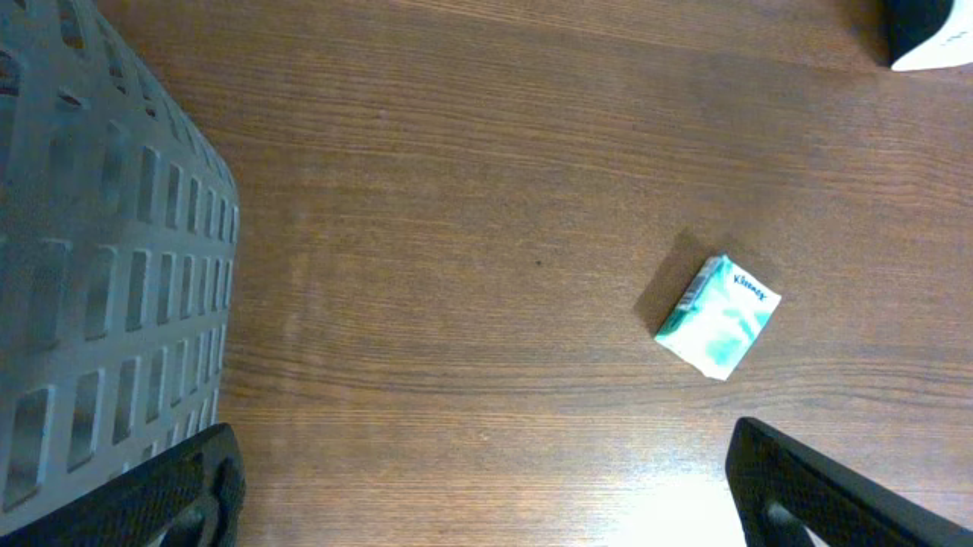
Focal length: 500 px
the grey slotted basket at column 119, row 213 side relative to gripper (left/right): Left.
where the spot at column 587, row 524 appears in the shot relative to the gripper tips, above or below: Below.
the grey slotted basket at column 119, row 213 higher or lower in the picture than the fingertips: Higher.
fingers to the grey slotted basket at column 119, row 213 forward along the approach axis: 0.072 meters.
